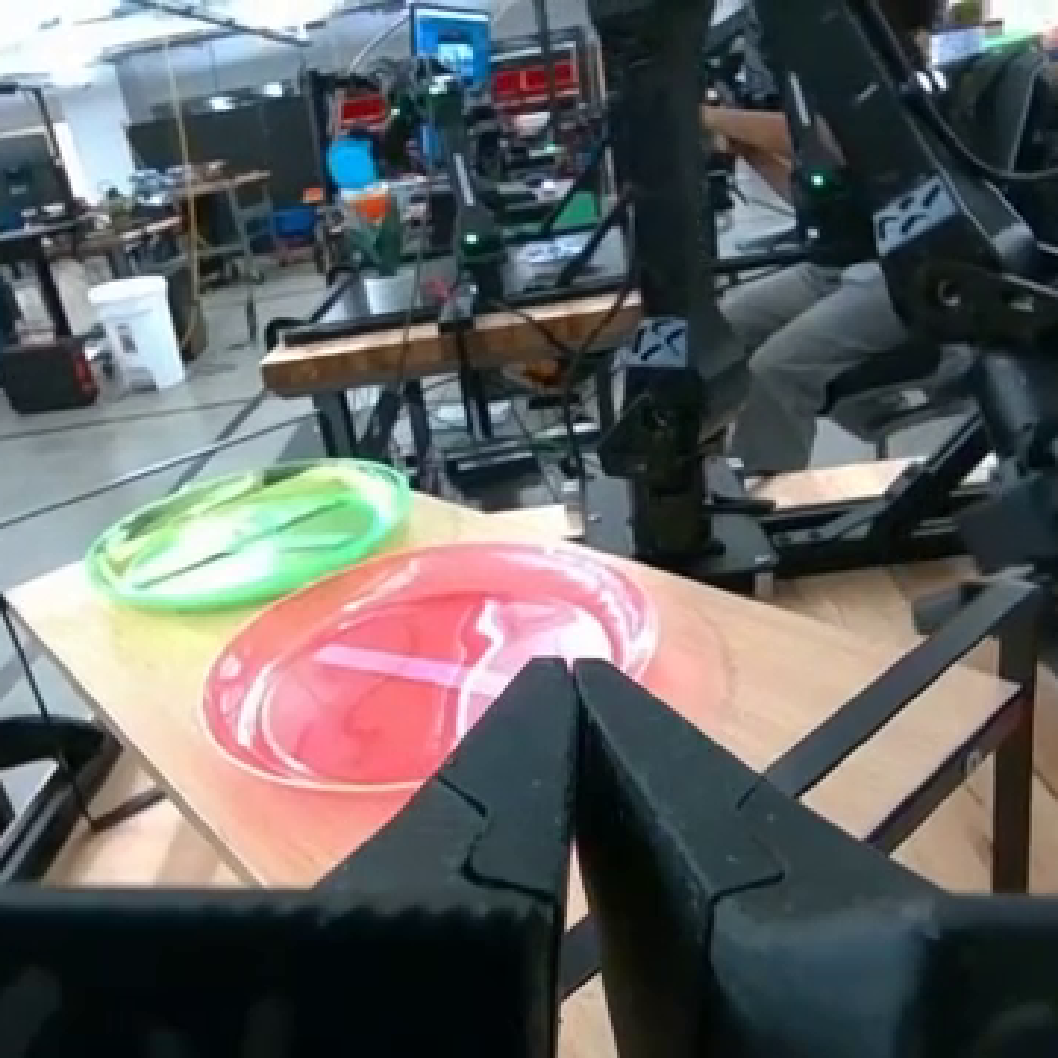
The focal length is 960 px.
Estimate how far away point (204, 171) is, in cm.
482.4
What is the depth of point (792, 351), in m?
1.551
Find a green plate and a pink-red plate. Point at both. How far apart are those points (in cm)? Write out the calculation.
Green plate: pixel (245, 533), depth ~ 46.7 cm
Pink-red plate: pixel (362, 671), depth ~ 33.6 cm
Offset across the image ~ 9.0 cm
Depth offset = 46.7 - 33.6 = 13.1 cm
Straight-line distance = sqrt(offset across the image**2 + depth offset**2) = sqrt(9.0**2 + 13.1**2) = 15.9 cm
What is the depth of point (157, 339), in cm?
474.5
